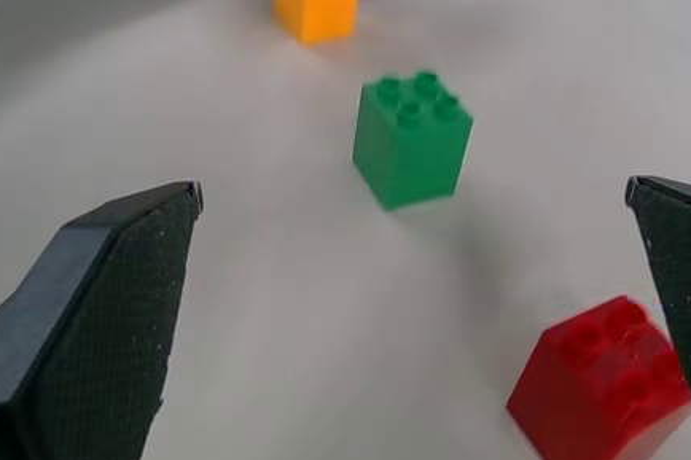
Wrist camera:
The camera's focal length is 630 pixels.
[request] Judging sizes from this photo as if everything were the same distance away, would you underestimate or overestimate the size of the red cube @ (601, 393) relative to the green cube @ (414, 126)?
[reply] overestimate
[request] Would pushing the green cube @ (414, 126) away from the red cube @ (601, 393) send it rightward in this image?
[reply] no
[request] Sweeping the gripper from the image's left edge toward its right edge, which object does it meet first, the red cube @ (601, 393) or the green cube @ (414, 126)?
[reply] the green cube
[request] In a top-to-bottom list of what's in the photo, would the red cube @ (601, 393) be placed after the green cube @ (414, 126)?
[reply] yes
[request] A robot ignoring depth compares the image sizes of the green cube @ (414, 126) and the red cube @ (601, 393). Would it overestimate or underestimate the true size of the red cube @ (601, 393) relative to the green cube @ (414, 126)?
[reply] overestimate
